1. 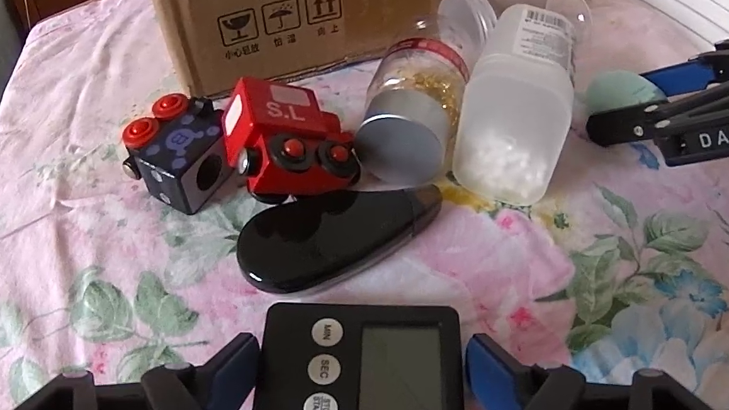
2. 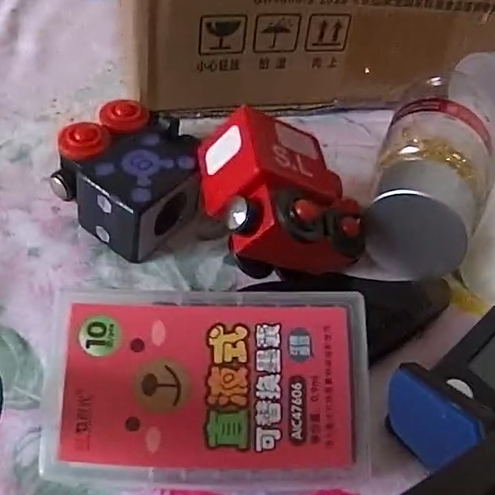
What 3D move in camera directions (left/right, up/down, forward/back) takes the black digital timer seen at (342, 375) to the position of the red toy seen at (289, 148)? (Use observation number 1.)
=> left: 0.8 inches; up: 2.9 inches; forward: 1.6 inches
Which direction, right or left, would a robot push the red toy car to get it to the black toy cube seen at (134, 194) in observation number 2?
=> left
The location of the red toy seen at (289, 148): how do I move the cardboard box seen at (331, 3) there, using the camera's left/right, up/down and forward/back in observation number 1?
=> left: 0.4 inches; down: 3.7 inches; back: 2.5 inches
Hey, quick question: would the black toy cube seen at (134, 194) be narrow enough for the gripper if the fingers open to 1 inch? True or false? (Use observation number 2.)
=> false
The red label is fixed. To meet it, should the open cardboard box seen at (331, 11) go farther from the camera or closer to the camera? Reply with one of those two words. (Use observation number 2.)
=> closer
